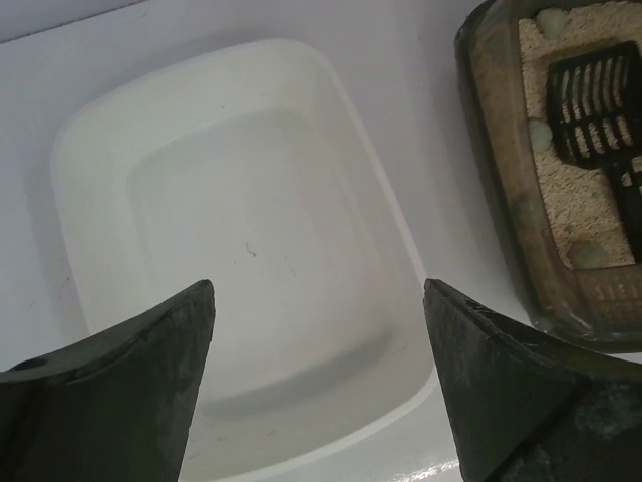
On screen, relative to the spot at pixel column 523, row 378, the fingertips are higher.
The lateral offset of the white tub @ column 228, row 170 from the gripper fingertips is 10.0 cm left.
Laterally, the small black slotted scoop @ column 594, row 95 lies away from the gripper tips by 28.4 cm right.
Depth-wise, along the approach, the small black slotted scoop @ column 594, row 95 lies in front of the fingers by 28.9 cm.
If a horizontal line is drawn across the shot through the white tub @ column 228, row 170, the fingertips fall below it.
